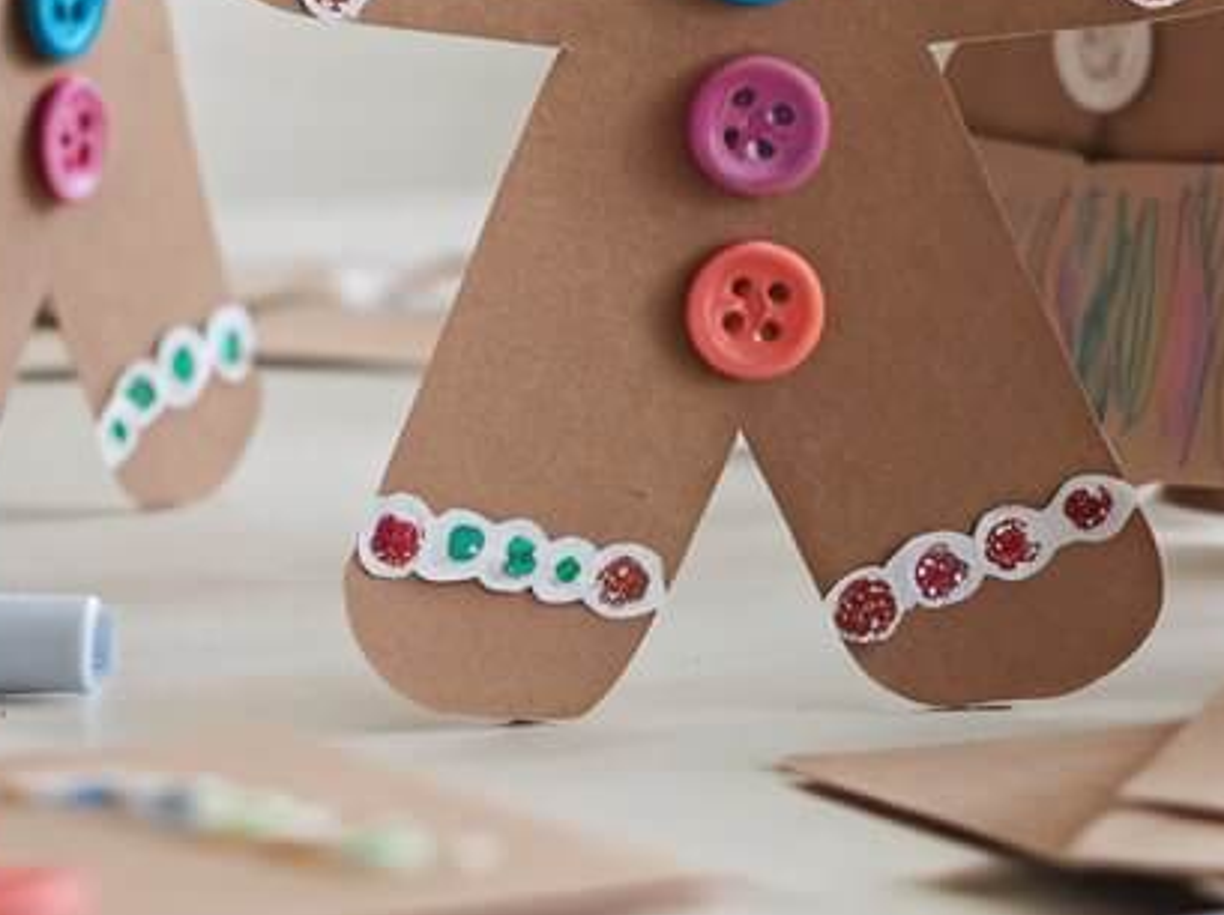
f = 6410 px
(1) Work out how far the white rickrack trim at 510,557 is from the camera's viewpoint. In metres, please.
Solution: 1.036 m.
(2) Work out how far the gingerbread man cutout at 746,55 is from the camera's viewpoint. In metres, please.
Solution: 1.053 m.
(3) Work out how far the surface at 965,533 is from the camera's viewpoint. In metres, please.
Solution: 1.044 m.
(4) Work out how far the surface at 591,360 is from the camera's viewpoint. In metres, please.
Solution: 1.047 m.
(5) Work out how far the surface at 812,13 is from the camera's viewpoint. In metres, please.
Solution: 1.054 m.
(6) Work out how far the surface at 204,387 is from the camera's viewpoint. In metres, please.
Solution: 1.186 m.
